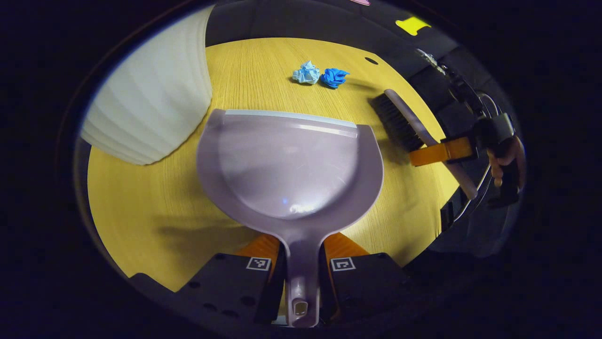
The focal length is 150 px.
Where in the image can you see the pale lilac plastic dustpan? [289, 165]
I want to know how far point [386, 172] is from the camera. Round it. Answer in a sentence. I'd say 0.21 meters.
